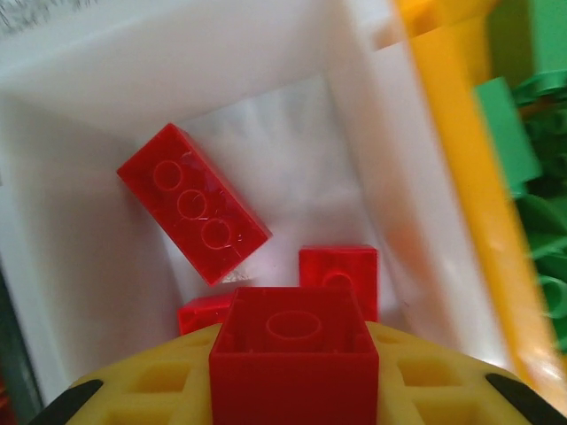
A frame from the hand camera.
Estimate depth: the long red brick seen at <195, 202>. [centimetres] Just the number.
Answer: 14.5
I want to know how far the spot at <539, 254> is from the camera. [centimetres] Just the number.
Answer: 11.2
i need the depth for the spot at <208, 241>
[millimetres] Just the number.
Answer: 144
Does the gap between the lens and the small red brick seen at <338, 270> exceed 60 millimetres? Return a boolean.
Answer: true
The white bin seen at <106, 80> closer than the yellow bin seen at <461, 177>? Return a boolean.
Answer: false
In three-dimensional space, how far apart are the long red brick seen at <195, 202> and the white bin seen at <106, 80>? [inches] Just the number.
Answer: 2.2
